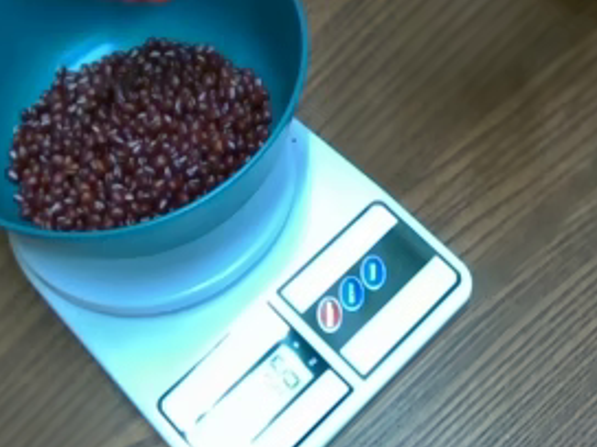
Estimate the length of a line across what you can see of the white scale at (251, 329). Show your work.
True size: about 15.1 cm
Edge pixels: (121, 388), (348, 162)
Apparent size = sqrt((348 - 121)^2 + (388 - 162)^2) = 320 px
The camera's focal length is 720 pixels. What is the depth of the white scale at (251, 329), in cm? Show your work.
Distance from the camera = focal length * true size / apparent size = 720 * 15.1 / 320 = 34.0 cm
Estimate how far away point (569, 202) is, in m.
0.357
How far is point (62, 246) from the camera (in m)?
0.278
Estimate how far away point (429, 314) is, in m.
0.323
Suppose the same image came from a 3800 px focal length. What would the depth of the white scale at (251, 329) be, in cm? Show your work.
Distance from the camera = focal length * true size / apparent size = 3800 * 15.1 / 320 = 179.3 cm
